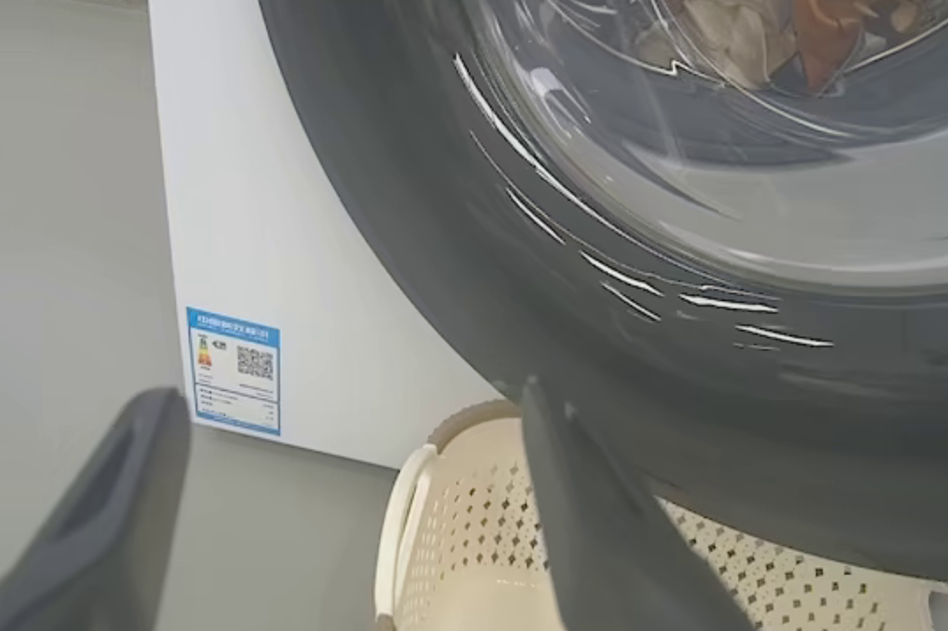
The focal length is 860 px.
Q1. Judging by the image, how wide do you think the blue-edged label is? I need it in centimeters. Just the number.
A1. 6.3

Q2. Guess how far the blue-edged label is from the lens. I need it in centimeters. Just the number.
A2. 58.3

